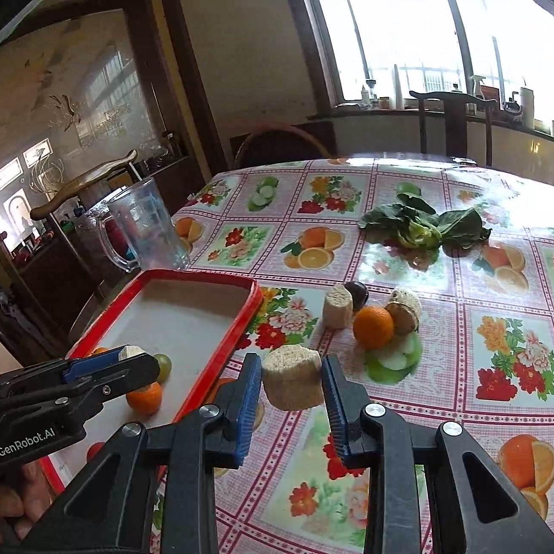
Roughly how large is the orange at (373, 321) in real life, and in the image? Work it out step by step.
True span ≈ 3.5 cm
Edges: (373, 305), (373, 348)
Span in the image = 348 - 305 = 43 px
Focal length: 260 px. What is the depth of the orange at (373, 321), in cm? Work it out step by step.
Depth = focal length × true span / span in the image = 260 × 3.5 / 43 = 21.2 cm
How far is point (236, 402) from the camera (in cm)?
8.5
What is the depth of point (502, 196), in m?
0.296
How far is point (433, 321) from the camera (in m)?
0.216
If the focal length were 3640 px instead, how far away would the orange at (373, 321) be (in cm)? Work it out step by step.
Depth = focal length × true span / span in the image = 3640 × 3.5 / 43 = 296.3 cm
